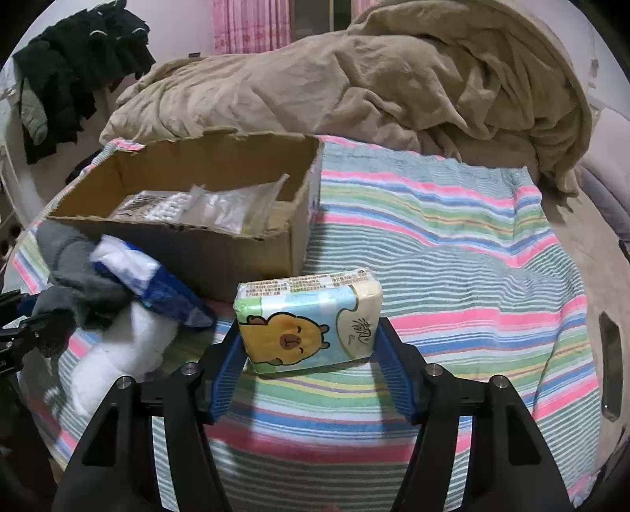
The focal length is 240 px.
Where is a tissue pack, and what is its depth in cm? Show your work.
Location: (307, 319)
Edges: (239, 330), (380, 313)
Apparent size = √((380 − 239)² + (330 − 313)²) = 142 px
Physical size ≈ 6.2 cm
Depth = focal length × physical size ÷ apparent size = 240 × 6.2 ÷ 142 = 10.5 cm
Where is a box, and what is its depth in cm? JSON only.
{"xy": [221, 244], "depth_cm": 10.6}
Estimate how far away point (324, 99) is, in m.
0.294
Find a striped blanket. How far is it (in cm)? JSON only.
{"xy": [453, 256], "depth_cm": 17.8}
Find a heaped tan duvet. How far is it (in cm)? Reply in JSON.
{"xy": [374, 79], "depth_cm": 27.8}
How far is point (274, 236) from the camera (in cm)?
10.1
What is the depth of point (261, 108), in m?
0.335
